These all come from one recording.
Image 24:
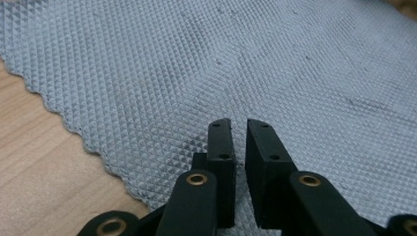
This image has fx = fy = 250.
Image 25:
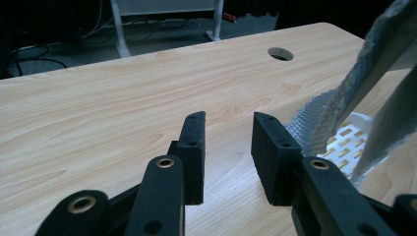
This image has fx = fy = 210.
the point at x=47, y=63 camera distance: 1331 millimeters.
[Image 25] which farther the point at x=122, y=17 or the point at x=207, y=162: The point at x=122, y=17.
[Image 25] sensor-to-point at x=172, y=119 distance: 260 millimeters.
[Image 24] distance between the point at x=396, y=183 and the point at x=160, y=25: 152 millimeters.
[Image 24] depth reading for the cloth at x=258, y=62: 155 millimeters.
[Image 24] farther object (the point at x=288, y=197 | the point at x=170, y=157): The point at x=170, y=157.
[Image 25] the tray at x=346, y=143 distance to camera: 245 millimeters.
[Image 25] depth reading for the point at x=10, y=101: 253 millimeters.
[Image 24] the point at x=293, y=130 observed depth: 129 millimeters.
